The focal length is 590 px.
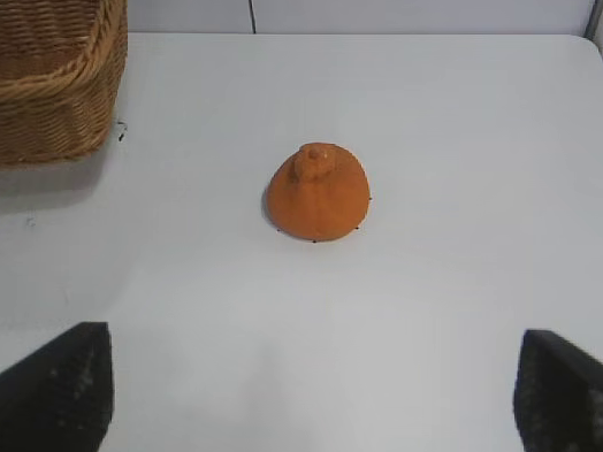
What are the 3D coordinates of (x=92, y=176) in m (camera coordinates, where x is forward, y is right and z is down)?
(0.529, -0.185, -0.044)

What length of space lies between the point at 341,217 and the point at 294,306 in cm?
8.1

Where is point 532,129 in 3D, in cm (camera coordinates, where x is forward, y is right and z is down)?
(55.5, 21.8, -9.2)

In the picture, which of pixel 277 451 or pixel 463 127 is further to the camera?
pixel 463 127

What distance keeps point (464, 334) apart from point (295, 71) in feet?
1.166

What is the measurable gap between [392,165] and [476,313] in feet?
0.546

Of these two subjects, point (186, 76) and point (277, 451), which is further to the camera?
point (186, 76)

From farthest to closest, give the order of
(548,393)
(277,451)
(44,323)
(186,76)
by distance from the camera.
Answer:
(186,76) > (44,323) > (277,451) > (548,393)

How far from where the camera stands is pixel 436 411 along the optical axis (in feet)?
1.203

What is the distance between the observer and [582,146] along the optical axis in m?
0.534

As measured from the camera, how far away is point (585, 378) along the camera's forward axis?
0.097 m

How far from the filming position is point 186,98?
1.992 ft

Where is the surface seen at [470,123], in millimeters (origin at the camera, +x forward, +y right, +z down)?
(563, 162, -99)

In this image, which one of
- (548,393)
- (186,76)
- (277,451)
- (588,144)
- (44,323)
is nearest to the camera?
(548,393)

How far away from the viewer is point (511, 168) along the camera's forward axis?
51.7 cm

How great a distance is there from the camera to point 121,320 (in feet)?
1.389

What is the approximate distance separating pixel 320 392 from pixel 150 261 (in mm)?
171

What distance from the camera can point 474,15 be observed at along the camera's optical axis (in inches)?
25.75

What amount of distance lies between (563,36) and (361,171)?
1.157 ft

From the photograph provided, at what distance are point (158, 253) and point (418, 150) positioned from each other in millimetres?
249

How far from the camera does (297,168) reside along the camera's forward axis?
1.529ft

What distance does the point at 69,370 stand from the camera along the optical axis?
0.103 meters
